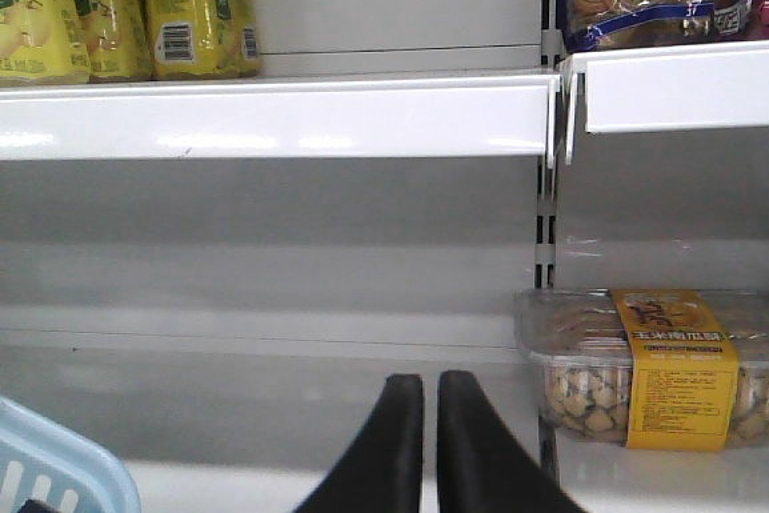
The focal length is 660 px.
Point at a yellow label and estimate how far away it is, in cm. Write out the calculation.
Pixel: (685, 355)
Endpoints: (634, 373), (737, 362)
Size in the image = √((737 − 634)² + (373 − 362)²) = 104 px
Actual size ≈ 7.2 cm
Distance from the camera = focal length × actual size / size in the image = 660 × 7.2 / 104 = 45.7 cm
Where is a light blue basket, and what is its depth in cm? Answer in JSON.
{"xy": [55, 465], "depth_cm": 35.6}
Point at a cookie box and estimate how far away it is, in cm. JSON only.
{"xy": [569, 332], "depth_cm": 54.5}
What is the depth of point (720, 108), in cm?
24.8
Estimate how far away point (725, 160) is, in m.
0.60
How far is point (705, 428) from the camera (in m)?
0.51
